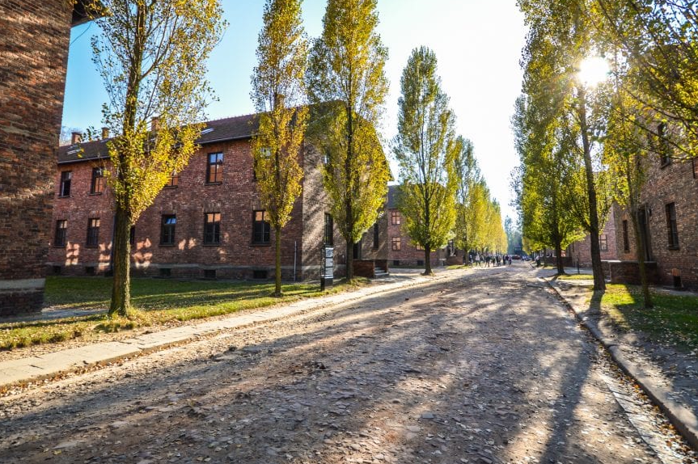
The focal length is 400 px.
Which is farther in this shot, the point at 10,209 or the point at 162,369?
the point at 10,209

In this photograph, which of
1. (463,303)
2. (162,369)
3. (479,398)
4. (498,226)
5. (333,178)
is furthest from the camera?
(498,226)

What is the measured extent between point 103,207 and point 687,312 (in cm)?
2942

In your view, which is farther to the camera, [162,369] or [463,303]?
[463,303]

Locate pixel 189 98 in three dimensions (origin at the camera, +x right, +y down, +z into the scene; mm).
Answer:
(-4106, -3474, 10153)

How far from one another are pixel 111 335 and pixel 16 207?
4.50 metres

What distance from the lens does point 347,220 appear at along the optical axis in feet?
62.7

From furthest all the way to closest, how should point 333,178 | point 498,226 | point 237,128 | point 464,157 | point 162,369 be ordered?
1. point 498,226
2. point 464,157
3. point 237,128
4. point 333,178
5. point 162,369

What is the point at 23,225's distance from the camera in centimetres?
970

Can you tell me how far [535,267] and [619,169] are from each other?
38.3 m

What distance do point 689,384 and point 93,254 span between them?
29.8 m

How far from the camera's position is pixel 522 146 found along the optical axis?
29.2m

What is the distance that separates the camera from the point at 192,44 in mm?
10025

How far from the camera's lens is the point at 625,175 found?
35.8 feet

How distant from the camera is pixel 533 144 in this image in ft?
64.7

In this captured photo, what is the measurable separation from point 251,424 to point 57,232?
102 ft

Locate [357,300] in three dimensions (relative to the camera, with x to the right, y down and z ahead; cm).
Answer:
(29, 234, 1411)

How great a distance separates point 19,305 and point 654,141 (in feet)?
44.0

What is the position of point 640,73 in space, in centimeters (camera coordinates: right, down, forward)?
(406, -221, 541)

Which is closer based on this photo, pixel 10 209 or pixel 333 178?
pixel 10 209

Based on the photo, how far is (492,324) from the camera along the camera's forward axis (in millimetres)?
8869

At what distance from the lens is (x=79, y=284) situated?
19.7m

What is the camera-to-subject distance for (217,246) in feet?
74.0
